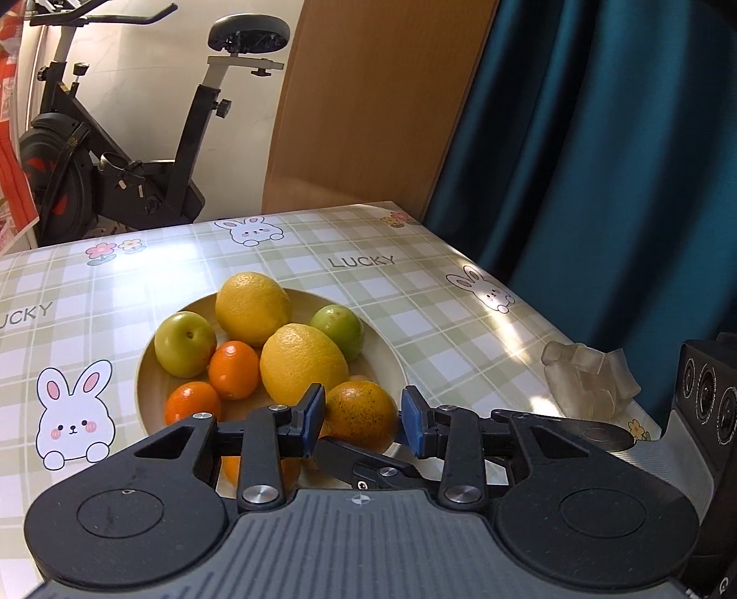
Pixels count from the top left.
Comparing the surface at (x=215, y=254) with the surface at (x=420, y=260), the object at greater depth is the surface at (x=420, y=260).
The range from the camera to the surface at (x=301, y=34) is forty-one centimetres.
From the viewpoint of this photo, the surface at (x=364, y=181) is sixty centimetres away.
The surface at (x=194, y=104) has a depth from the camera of seventy centimetres.
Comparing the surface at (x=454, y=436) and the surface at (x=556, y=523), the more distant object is the surface at (x=454, y=436).
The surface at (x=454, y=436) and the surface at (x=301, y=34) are fifty-nine centimetres apart.
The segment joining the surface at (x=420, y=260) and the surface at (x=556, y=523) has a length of forty-three centimetres.
